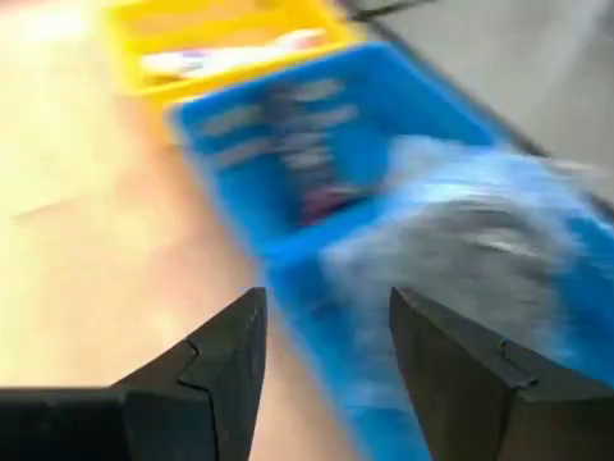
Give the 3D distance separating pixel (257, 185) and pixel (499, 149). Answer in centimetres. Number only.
14.2
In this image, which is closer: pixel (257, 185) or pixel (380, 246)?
pixel (380, 246)
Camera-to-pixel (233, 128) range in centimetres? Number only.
25.4
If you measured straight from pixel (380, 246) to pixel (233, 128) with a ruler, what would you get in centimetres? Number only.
12.5
